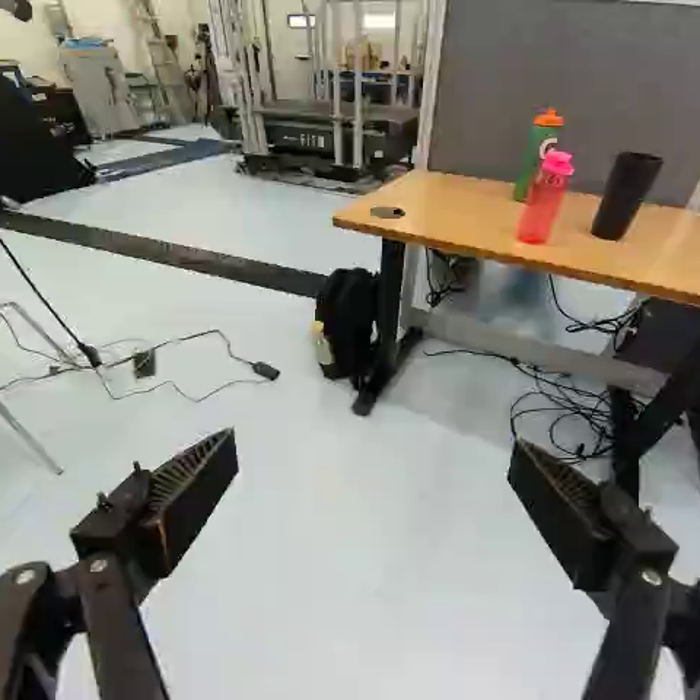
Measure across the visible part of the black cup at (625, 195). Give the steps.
Physical span ≈ 8.0 cm
Edge pixels: (606, 188), (641, 202)
Span in the image = √((641 - 606)² + (202 - 188)²) = 38 px
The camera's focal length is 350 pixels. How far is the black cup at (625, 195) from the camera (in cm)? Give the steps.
Distance from the camera = focal length × physical span / span in the image = 350 × 8.0 / 38 = 73.7 cm
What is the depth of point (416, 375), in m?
1.459
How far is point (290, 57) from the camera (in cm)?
553.0
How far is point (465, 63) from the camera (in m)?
1.056
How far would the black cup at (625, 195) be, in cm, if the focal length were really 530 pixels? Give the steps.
Distance from the camera = focal length × physical span / span in the image = 530 × 8.0 / 38 = 111.6 cm
